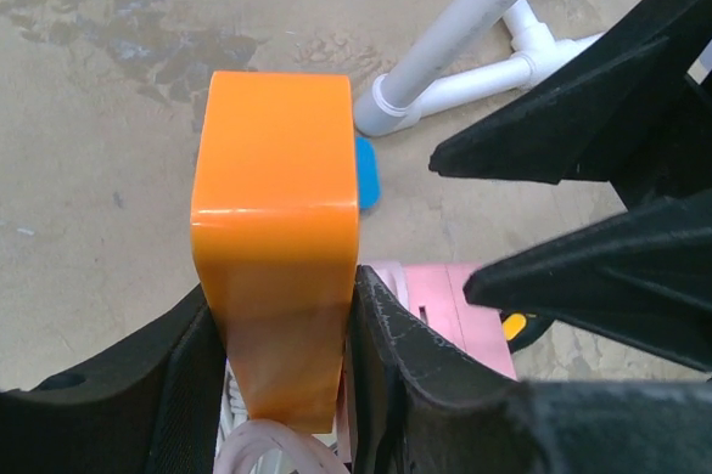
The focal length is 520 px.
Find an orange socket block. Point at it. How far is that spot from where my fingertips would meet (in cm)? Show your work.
Where the fingertips would meet: pixel (296, 273), depth ~ 14.8 cm
Orange socket block: pixel (275, 210), depth ~ 9.3 cm
Forward = object depth - fingertip depth = 9.3 - 14.8 = -5.5 cm
Right of the fingertips ~ -0.1 cm
Down from the fingertips ~ -2.0 cm
Total distance = sqrt(forward**2 + right**2 + down**2) = sqrt((-5.5)**2 + (-0.1)**2 + (-2.0)**2) = 5.9 cm
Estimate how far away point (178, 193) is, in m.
0.336
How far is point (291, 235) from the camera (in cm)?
9.3
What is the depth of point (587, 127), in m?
0.183
